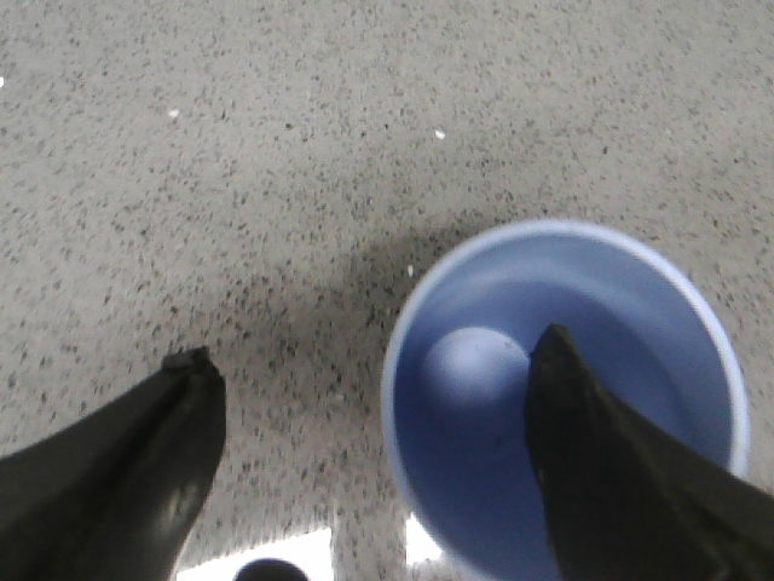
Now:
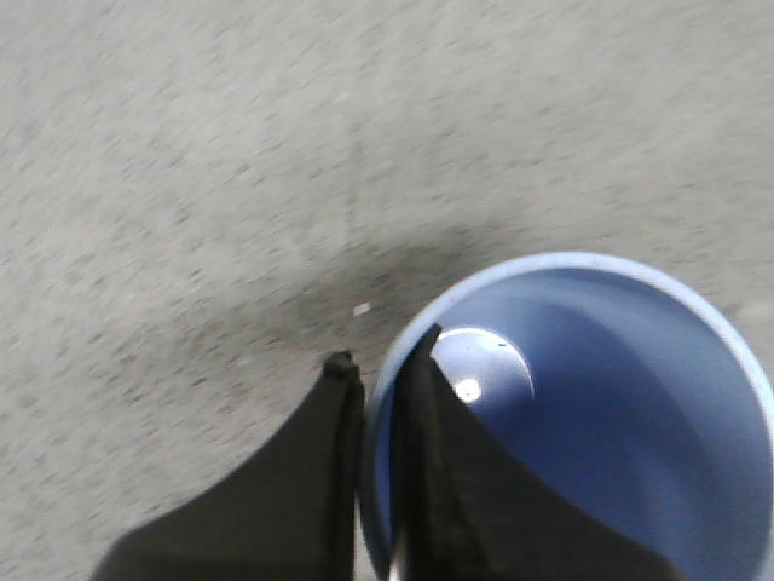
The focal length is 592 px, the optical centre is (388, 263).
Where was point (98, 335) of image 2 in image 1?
[148, 282]
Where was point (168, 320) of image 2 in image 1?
[220, 270]
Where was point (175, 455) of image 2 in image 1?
hidden
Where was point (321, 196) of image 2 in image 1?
[377, 154]
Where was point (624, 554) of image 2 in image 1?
on the gripper
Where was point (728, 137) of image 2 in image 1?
out of view
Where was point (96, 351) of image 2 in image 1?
[145, 297]
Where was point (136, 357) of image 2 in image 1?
[185, 305]
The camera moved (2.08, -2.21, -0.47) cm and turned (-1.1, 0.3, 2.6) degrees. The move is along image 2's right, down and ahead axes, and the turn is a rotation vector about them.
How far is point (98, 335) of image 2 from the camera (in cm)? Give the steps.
Same point in image 1: (148, 282)
Lens distortion: small
Corrected for the turn = (148, 282) rotated by (1.1, -0.3, -2.6) degrees = (145, 282)
Shift in y = 282 - 335 = -53 px
Pixels from centre = 282 - 263 = 19 px
Depth = (focal length * move down - pixels from centre * move ahead) / shift = (592 * (-2.21) - 19 * (-0.47)) / (-53) = (-1308.32 - (-8.93)) / (-53) = -1299.39 / (-53) = 24.5 cm
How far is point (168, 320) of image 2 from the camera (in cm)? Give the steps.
Same point in image 1: (220, 270)
Lens distortion: small
Corrected for the turn = (220, 270) rotated by (1.1, -0.3, -2.6) degrees = (217, 266)
Shift in y = 266 - 320 = -54 px
Pixels from centre = 266 - 263 = 3 px
Depth = (focal length * move down - pixels from centre * move ahead) / shift = (592 * (-2.21) - 3 * (-0.47)) / (-54) = (-1308.32 - (-1.41)) / (-54) = -1306.91 / (-54) = 24.2 cm
